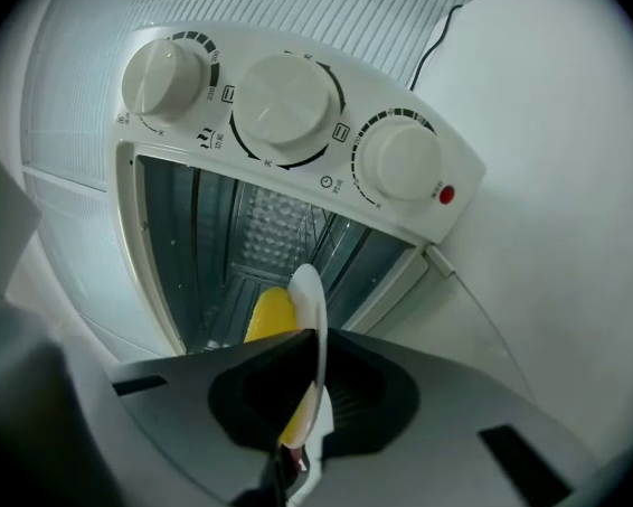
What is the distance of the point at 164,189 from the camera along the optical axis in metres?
0.121

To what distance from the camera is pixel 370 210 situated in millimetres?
95

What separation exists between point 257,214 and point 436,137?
33.7cm

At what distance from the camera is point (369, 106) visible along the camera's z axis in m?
0.062

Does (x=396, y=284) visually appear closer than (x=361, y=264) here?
Yes

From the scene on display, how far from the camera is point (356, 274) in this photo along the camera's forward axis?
19.2 cm

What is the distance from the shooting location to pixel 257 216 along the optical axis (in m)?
0.349

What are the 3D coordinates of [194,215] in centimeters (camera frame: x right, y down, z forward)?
(-13.4, -4.0, 15.8)

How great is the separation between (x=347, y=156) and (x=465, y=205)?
0.324 feet

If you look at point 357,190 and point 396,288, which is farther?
point 396,288

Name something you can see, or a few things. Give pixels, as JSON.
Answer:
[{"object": "corn", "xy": [272, 313]}, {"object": "cable", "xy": [442, 37]}, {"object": "plate", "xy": [310, 296]}]

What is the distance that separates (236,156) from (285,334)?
100mm

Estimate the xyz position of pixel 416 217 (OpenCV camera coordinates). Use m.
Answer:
(0.066, -0.023, 0.100)

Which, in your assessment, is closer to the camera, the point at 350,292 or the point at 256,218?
the point at 350,292

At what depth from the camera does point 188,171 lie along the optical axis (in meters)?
0.125

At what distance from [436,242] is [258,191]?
12.20 inches

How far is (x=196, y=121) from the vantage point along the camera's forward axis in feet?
0.187

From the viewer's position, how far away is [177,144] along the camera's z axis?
6.2 centimetres
